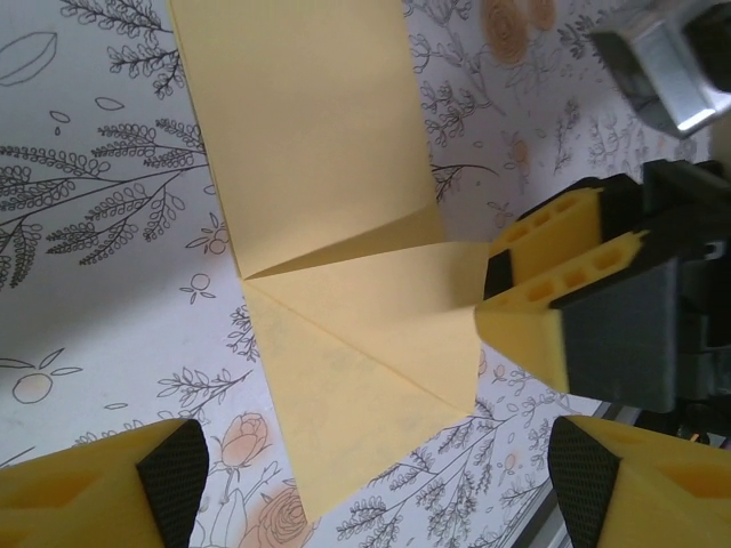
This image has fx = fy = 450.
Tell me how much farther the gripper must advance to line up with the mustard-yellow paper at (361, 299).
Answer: around 8.9 cm
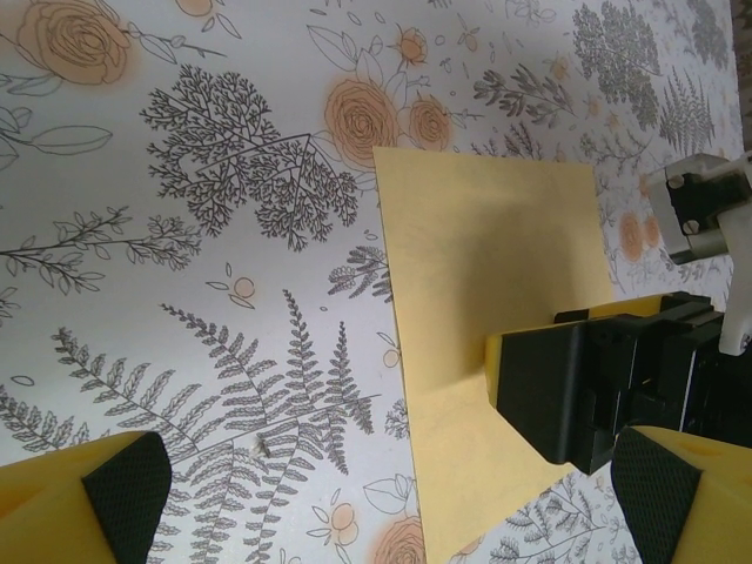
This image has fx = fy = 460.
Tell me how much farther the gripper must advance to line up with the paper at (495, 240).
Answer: around 16.9 cm
